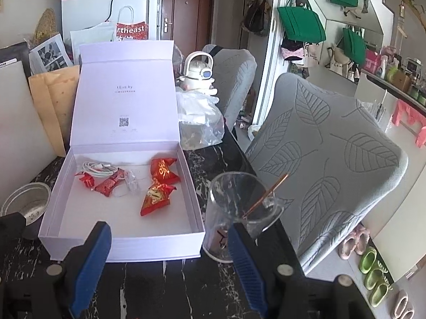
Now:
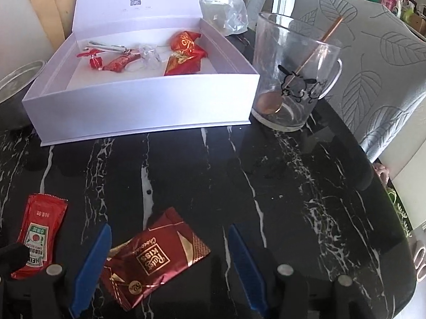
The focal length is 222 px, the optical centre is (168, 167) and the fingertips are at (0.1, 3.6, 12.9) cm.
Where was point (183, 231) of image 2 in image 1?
out of view
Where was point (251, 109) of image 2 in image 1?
[201, 247]
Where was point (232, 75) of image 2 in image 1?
[184, 235]
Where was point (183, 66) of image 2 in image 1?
[155, 205]
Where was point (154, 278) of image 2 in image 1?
out of view
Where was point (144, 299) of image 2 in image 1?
out of view
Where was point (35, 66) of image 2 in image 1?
[41, 187]
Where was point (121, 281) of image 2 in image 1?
out of view
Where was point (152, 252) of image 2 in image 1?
out of view
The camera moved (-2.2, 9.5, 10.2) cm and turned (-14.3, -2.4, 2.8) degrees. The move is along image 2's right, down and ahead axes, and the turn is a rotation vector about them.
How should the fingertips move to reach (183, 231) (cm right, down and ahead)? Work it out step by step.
Match in image 1: out of view, so can't triangulate
Depth ≈ 14.5 cm
Right of the camera ≈ 1.0 cm
Down from the camera ≈ 4.4 cm
From the fingertips = (right, down, depth) − fingertips = (1.0, 4.4, 14.5) − (0.1, 3.6, 12.9) = (0.9, 0.8, 1.6) cm
Between the fingers? maybe
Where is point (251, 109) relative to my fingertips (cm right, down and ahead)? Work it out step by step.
Match in image 1: (201, 247)
Lens distortion: too large to triangulate
Depth ≈ 22.2 cm
Right of the camera ≈ 9.0 cm
Down from the camera ≈ -6.2 cm
From the fingertips = (right, down, depth) − fingertips = (9.0, -6.2, 22.2) − (0.1, 3.6, 12.9) = (8.9, -9.8, 9.3) cm
Between the fingers? no
